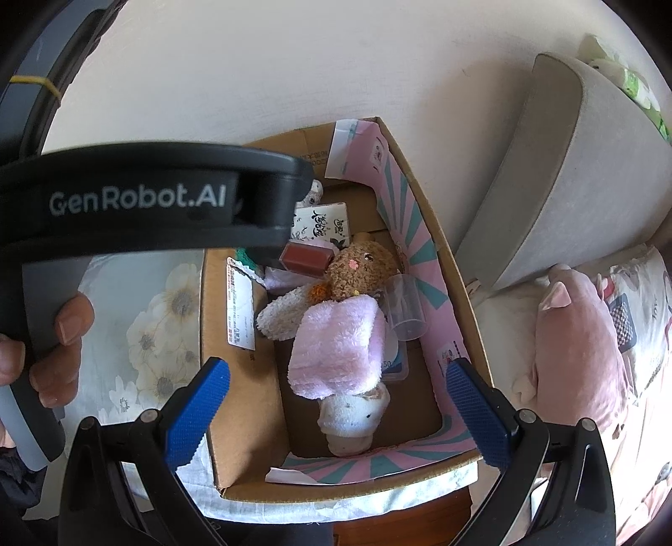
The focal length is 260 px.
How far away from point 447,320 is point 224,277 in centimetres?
18.3

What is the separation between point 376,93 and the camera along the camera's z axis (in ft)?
0.84

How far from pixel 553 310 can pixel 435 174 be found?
0.39 meters

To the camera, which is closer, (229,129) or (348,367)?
(348,367)

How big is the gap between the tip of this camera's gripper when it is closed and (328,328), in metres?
0.06

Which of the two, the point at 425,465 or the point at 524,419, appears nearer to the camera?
the point at 524,419

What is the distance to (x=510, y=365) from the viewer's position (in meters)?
0.46

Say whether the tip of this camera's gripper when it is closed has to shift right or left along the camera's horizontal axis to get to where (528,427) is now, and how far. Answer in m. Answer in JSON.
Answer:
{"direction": "right", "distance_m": 0.061}

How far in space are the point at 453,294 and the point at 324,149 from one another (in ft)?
0.77

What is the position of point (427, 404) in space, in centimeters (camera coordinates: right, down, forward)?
(8.6, 11.4, 20.9)

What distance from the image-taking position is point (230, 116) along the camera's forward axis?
9.67 inches

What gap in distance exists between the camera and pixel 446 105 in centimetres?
27.2

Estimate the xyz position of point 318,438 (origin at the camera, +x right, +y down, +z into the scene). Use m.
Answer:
(-0.015, 0.145, 0.207)

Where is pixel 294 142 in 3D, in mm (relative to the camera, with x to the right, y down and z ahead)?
(-50, -170, 277)

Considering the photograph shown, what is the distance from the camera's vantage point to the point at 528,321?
0.48 metres

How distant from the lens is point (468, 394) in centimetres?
8.5

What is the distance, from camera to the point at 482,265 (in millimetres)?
490

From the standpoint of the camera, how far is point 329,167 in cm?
31.3

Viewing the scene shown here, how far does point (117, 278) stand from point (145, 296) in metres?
0.10

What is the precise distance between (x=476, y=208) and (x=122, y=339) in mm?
686

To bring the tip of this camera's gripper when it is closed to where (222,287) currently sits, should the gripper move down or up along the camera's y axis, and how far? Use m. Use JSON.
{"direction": "up", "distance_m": 0.032}

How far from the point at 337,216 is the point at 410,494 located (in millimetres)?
323

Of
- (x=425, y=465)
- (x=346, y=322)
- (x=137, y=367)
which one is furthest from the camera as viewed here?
(x=137, y=367)

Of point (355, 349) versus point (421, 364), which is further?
point (421, 364)

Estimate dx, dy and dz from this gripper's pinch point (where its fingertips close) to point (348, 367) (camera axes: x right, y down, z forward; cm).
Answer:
(0.7, 2.1, 3.6)

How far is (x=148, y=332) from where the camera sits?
27.3 centimetres

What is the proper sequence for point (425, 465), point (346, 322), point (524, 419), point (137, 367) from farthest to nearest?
point (137, 367), point (346, 322), point (425, 465), point (524, 419)
